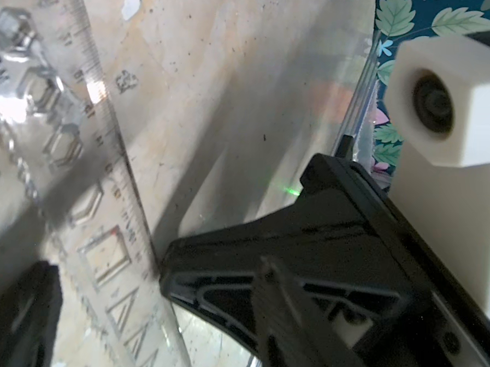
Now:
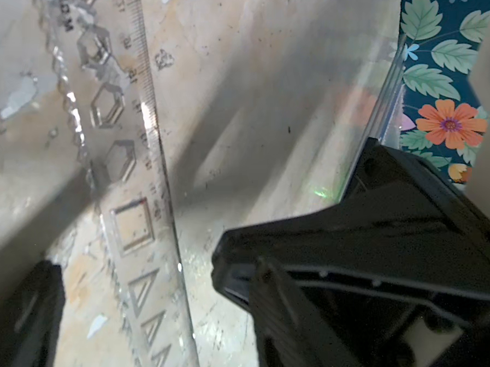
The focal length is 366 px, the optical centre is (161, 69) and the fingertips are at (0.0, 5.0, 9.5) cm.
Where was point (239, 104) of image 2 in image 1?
[212, 118]
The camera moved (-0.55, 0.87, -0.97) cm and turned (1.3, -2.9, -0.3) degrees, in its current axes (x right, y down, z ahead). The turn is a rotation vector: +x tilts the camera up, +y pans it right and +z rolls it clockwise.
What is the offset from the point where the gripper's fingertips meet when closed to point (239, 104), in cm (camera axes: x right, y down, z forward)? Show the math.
Same point in image 1: (212, 118)
Lens distortion: small
Corrected for the turn = (212, 118) rotated by (-1.3, 2.9, 0.3) degrees = (231, 127)
Parallax in y = 127 - 104 = 23 px
Pixels from centre = 127 - 69 = 58 px
Depth = (focal length * move down - pixels from centre * move ahead) / parallax = (366 * 0.87 - 58 * (-0.97)) / 23 = (318.42 - (-56.26)) / 23 = 374.68 / 23 = 16.3 cm
Right of the camera = (x - centre x) * depth / focal length = (239 - 161) * 16.3 / 366 = 3.5 cm
Down from the camera = (y - centre y) * depth / focal length = (104 - 69) * 16.3 / 366 = 1.6 cm
Offset = (right, down, depth) - fingertips = (3.5, 1.6, 16.3) - (0.0, 5.0, 9.5) = (3.5, -3.4, 6.8) cm
Would the fingertips close on that exact spot? no
